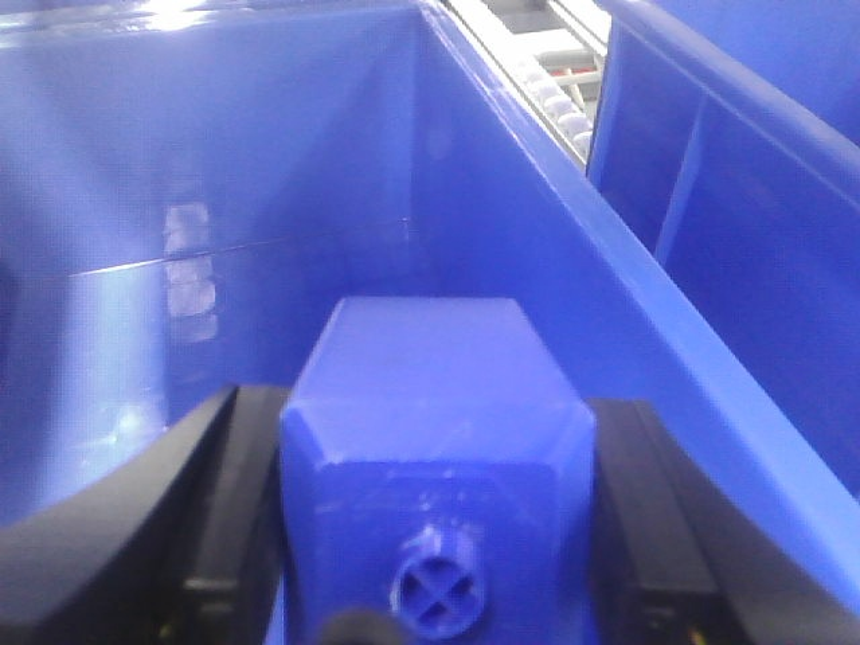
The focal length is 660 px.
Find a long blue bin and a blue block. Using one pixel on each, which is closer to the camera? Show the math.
Long blue bin: at (219, 174), depth ≈ 45.6 cm
Blue block: at (440, 433), depth ≈ 8.4 cm
Depths: 8.4 < 45.6
Closer: blue block
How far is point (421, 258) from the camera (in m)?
0.49
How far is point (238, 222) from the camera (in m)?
0.48
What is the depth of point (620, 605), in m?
0.08
